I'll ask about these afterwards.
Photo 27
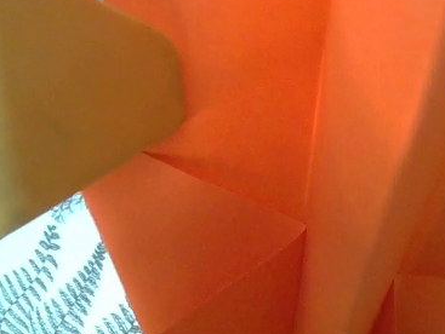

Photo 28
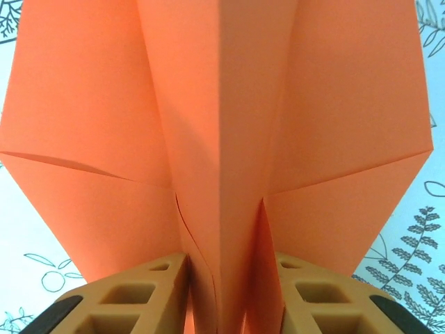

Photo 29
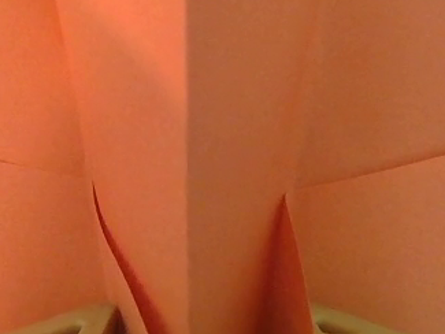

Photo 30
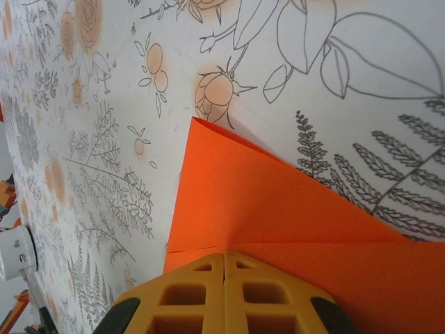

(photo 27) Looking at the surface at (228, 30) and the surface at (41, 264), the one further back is the surface at (41, 264).
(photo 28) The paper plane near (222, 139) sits 6 cm from the camera.
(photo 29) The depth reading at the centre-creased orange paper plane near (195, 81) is 6 cm.
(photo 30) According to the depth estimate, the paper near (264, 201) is 8 cm from the camera.
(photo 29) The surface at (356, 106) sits 8 cm from the camera.
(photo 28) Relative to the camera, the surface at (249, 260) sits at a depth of 8 cm.
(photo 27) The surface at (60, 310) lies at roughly 16 cm from the camera.
